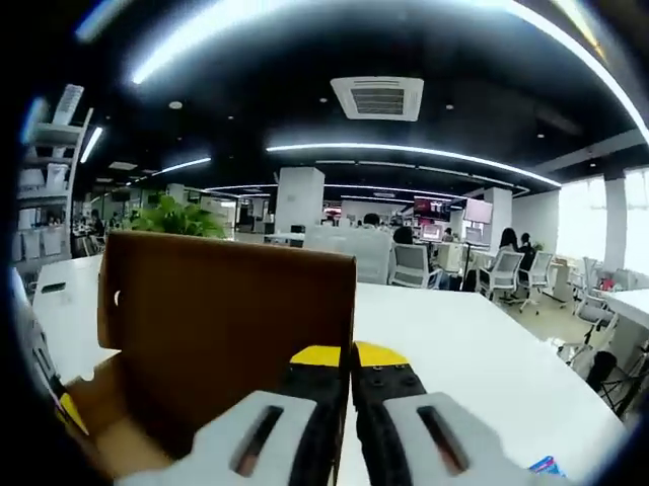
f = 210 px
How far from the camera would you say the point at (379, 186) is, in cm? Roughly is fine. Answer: around 497 centimetres
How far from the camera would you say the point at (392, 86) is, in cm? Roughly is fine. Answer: around 172 centimetres
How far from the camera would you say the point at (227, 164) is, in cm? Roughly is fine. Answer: around 457 centimetres
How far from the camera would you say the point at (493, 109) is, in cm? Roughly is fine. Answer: around 176 centimetres
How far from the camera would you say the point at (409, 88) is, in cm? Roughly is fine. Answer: around 170 centimetres
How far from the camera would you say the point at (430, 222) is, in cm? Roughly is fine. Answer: around 327 centimetres
